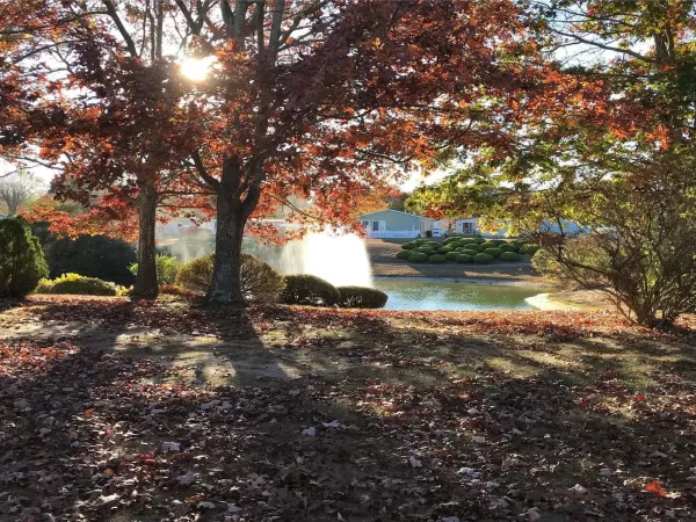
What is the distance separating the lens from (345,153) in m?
9.55

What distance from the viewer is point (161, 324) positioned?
9.60 meters

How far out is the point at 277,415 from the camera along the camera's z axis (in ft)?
16.0

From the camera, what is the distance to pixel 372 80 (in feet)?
22.6

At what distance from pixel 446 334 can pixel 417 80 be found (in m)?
3.72

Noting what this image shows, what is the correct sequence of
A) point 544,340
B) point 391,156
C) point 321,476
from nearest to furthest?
point 321,476, point 544,340, point 391,156

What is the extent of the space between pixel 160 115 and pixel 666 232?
291 inches

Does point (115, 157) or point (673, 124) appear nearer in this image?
point (115, 157)

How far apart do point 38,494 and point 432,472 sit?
2345mm

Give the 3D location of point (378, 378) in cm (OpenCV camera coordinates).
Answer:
(31, 118, 617)

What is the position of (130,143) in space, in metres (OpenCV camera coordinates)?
(-2.85, -1.54, 7.90)

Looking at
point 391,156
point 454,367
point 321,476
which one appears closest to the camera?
point 321,476

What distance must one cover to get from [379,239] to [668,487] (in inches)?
2086

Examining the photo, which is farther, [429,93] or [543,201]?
[543,201]

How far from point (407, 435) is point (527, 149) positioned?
720cm

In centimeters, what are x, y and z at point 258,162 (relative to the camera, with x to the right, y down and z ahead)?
(-142, -154, 957)

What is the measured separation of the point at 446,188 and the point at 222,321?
5.34 meters

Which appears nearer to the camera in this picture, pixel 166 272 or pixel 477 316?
pixel 477 316

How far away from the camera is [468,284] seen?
29888mm

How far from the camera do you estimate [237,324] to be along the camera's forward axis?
9.69m

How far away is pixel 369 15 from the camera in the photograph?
689cm

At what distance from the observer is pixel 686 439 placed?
470 centimetres

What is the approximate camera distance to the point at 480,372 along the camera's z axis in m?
6.54
